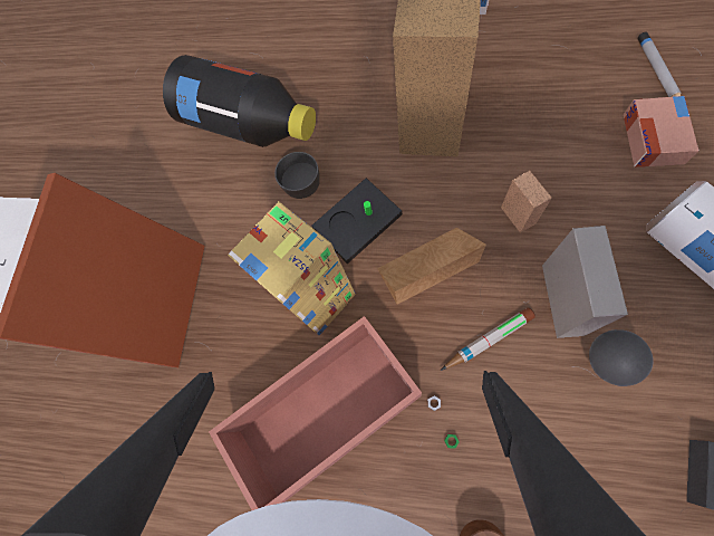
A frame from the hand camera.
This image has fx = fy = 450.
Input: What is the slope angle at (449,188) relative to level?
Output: 0°.
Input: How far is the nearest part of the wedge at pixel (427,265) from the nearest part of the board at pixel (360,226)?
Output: 0.02m.
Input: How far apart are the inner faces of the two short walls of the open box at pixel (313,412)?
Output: 0.13m.
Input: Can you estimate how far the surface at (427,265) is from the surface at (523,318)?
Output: 0.09m.
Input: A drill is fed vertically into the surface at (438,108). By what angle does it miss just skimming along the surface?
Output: 0°.
